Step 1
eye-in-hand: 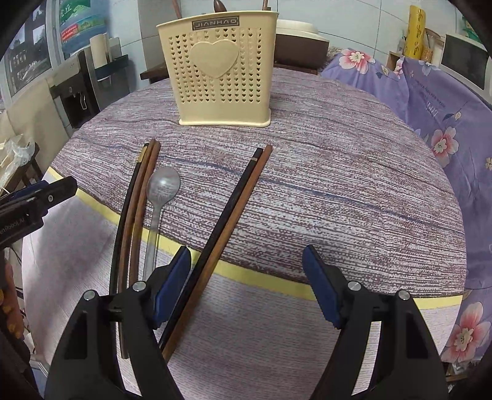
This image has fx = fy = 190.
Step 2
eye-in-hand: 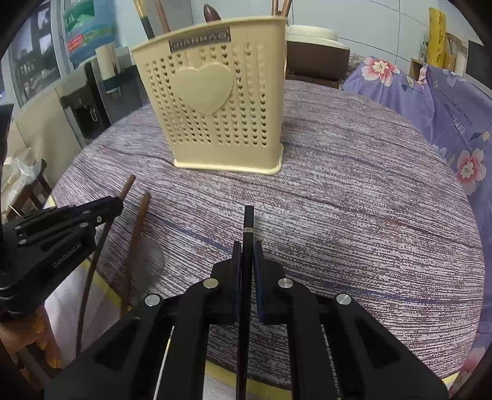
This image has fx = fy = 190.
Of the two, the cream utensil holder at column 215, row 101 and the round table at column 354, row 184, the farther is the round table.
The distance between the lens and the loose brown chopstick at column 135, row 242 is 6.1 inches.
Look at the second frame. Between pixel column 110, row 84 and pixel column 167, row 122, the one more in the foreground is pixel column 167, row 122.
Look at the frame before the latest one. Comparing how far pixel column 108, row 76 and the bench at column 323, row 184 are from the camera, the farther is pixel column 108, row 76.
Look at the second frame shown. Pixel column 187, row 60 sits 4.7 inches from the camera.
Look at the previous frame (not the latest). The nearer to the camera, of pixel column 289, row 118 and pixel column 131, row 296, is pixel column 131, row 296.
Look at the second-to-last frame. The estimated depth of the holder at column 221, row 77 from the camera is 7.5 inches.
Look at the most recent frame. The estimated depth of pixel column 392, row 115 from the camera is 11.6 inches.
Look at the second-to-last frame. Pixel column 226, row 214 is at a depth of 6.0 inches.
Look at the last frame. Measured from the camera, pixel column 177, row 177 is 8.2 inches away.
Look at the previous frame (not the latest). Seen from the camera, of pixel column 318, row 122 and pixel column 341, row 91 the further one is pixel column 341, row 91.
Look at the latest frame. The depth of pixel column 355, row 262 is 5.1 inches.
